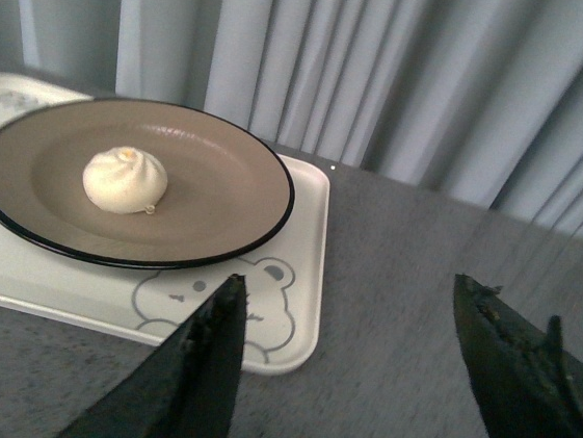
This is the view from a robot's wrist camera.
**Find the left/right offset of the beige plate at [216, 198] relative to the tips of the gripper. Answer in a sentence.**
Lining my fingers up with the beige plate at [216, 198] takes a sideways move of 92 millimeters to the left.

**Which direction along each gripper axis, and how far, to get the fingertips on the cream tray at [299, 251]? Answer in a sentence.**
The hand-frame displacement from the fingertips to the cream tray at [299, 251] is 18 millimeters to the left, 157 millimeters down and 215 millimeters forward.

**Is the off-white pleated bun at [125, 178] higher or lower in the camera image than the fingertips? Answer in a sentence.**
The off-white pleated bun at [125, 178] is higher in the camera image.

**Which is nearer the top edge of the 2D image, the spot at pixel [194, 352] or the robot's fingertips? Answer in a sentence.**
The robot's fingertips are closer to the top edge than the spot at pixel [194, 352].

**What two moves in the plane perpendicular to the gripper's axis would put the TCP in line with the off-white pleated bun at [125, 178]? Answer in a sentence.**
The alignment correction needed for the off-white pleated bun at [125, 178] in the end effector's frame is 141 millimeters to the left and 69 millimeters down.

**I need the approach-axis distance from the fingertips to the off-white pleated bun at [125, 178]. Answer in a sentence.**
Moving straight along its axis, the tool tip reaches the level of the off-white pleated bun at [125, 178] after 185 millimeters.

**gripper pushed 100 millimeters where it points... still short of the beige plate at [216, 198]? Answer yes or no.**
yes

